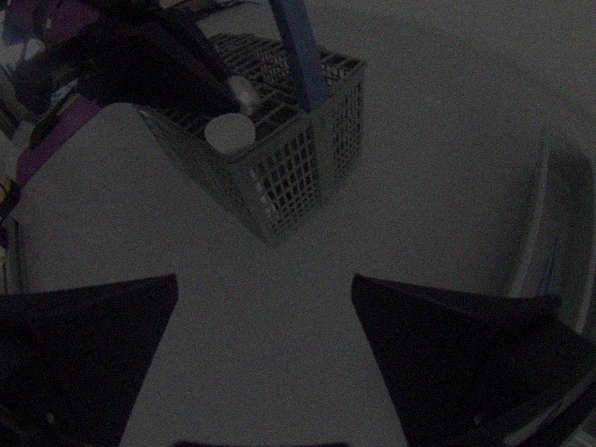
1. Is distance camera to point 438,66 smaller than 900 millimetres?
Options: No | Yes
Yes
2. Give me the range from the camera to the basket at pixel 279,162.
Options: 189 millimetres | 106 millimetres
189 millimetres
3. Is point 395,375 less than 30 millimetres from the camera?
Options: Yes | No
No
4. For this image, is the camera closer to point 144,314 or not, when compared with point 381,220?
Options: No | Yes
Yes
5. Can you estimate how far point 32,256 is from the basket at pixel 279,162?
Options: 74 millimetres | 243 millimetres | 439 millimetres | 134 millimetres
439 millimetres
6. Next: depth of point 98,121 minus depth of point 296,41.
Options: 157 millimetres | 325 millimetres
325 millimetres
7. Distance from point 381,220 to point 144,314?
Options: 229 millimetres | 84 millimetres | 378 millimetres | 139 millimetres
229 millimetres
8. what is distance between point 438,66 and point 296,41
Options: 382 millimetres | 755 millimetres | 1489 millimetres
382 millimetres
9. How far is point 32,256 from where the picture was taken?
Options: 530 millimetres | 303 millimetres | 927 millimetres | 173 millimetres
303 millimetres
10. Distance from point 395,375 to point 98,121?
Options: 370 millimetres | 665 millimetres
665 millimetres
